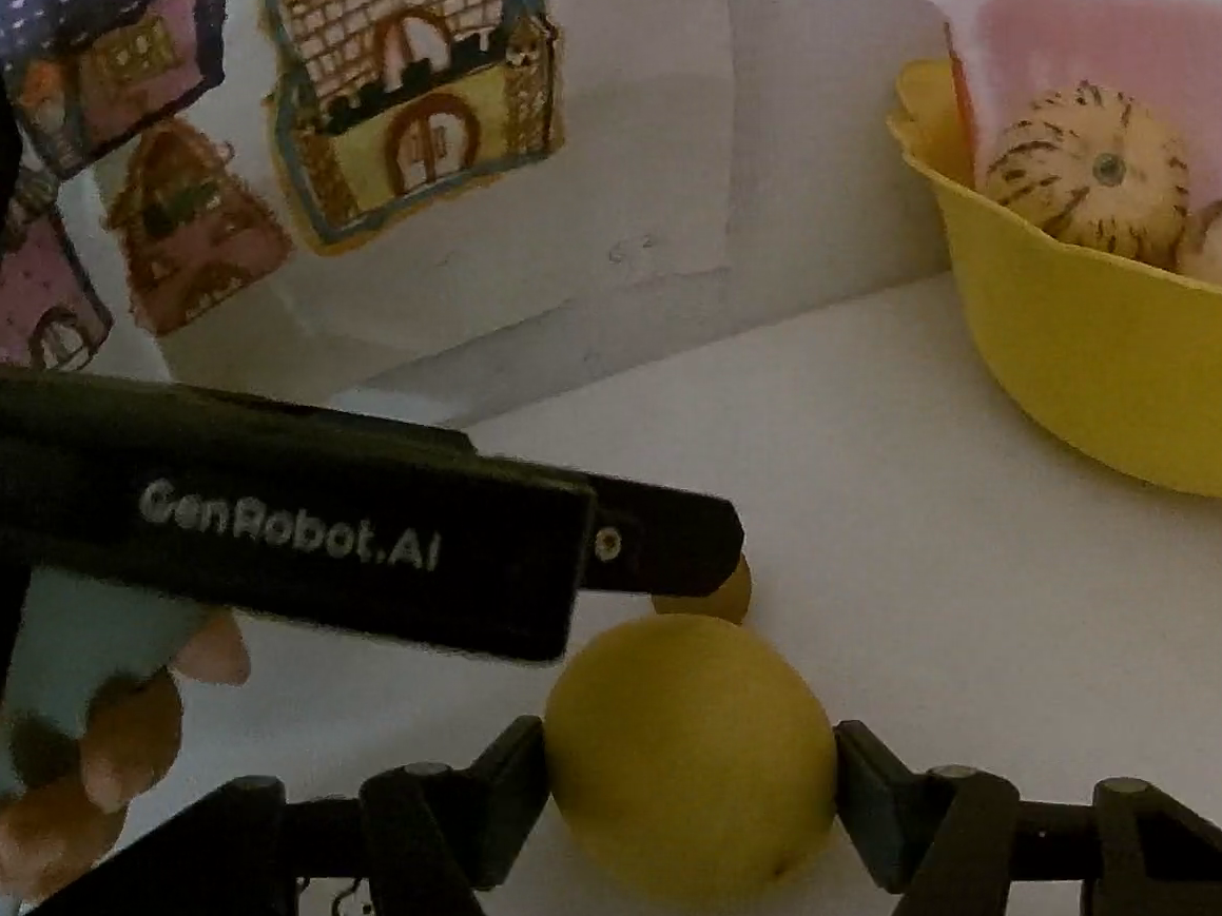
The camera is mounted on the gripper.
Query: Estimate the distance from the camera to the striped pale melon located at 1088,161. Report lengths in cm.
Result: 15.0
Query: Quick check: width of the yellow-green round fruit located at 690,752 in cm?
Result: 4.6
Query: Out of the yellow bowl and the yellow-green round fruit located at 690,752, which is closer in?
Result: yellow-green round fruit
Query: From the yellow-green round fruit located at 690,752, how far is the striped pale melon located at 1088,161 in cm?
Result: 15.6
